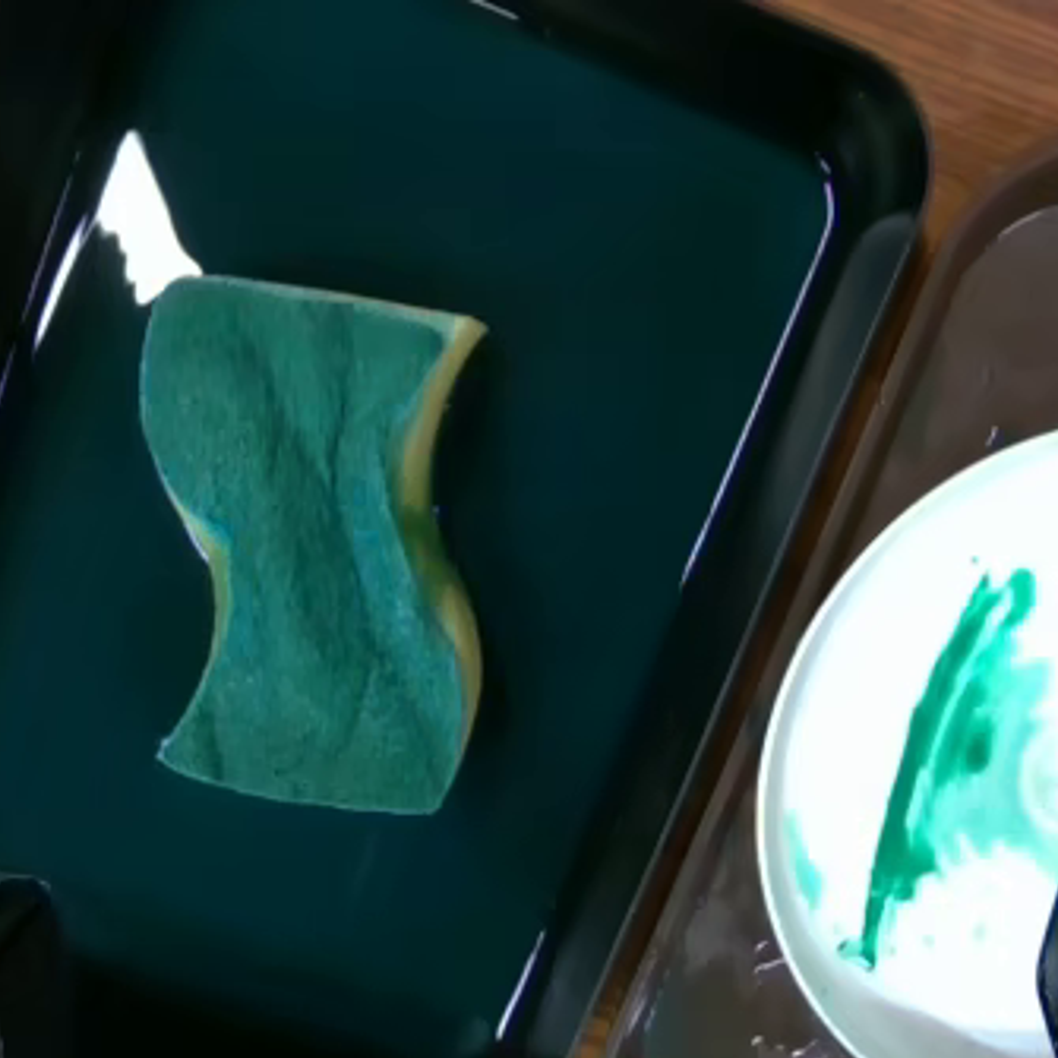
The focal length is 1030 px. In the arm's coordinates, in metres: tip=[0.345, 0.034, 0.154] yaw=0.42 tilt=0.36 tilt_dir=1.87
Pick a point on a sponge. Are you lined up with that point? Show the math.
Sponge: pixel (298, 377)
Where the gripper would land: (523, 640)
Offset right in the image ≈ -0.048 m
Offset up in the image ≈ 0.061 m
Image right, in the arm's axes = (cos(yaw), sin(yaw)) = (cos(0.42), sin(0.42)) = (0.913, 0.408)
Image up, in the arm's axes = (-sin(yaw), cos(yaw)) = (-0.408, 0.913)
Move = offset right × image right + offset up × image up = -0.048 × (0.913, 0.408) + 0.061 × (-0.408, 0.913) = (-0.069, 0.036) m
Target = tip + move = (0.345, 0.034) + (-0.069, 0.036) = (0.276, 0.070) m
Distance to move = √((-0.069)² + 0.036²) = 0.078 m
Lined up (within 0.02 m)? 0.078 ≥ 0.02, so no
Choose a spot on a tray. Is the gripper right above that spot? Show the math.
Tray: pixel (516, 162)
Where the gripper would land: (523, 640)
Offset right in the image ≈ -0.002 m
Offset up in the image ≈ 0.115 m
Image right, in the arm's axes = (cos(yaw), sin(yaw)) = (cos(0.42), sin(0.42)) = (0.913, 0.408)
Image up, in the arm's axes = (-sin(yaw), cos(yaw)) = (-0.408, 0.913)
Move = offset right × image right + offset up × image up = -0.002 × (0.913, 0.408) + 0.115 × (-0.408, 0.913) = (-0.049, 0.104) m
Target = tip + move = (0.345, 0.034) + (-0.049, 0.104) = (0.296, 0.138) m
Distance to move = √((-0.049)² + 0.104²) = 0.115 m
Lined up (within 0.02 m)? 0.115 ≥ 0.02, so no
